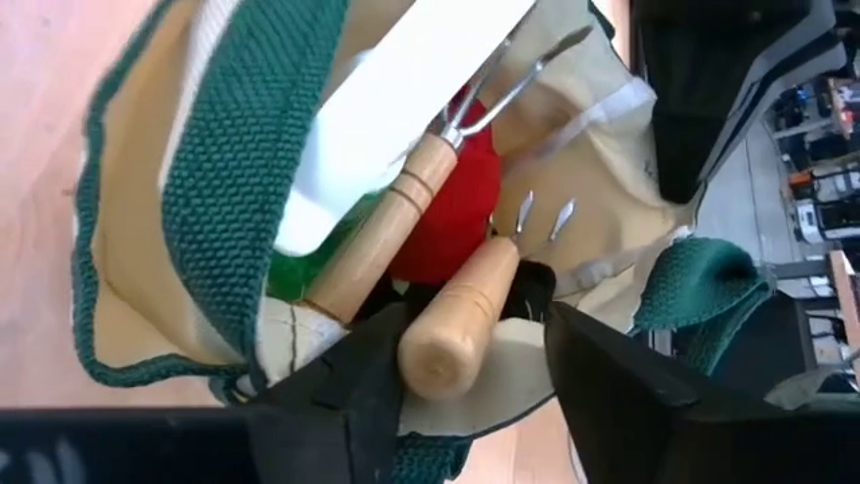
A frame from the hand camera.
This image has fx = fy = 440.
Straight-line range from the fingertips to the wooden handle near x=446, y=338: 2 cm.
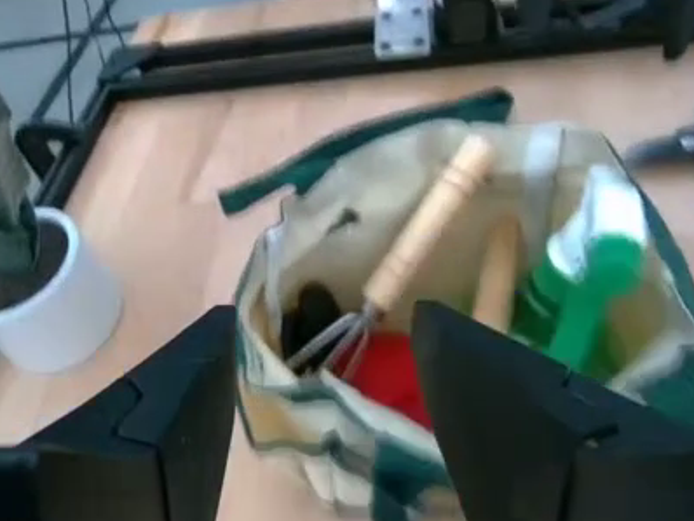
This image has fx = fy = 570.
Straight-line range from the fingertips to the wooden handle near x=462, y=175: 18 cm.
